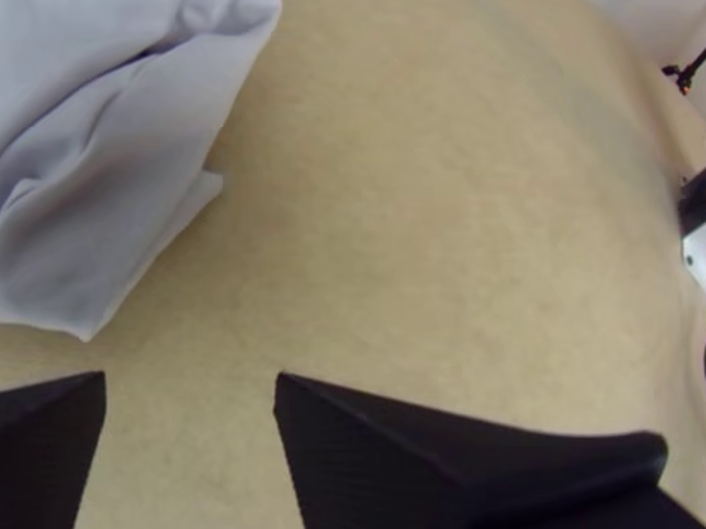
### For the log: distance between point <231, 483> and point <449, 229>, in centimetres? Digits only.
14.2

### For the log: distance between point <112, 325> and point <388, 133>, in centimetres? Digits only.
15.3

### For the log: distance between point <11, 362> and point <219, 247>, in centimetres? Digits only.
8.3

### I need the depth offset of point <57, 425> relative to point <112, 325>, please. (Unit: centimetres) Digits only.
-8.0

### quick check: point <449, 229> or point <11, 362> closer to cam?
point <11, 362>

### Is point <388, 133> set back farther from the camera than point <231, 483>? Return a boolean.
True

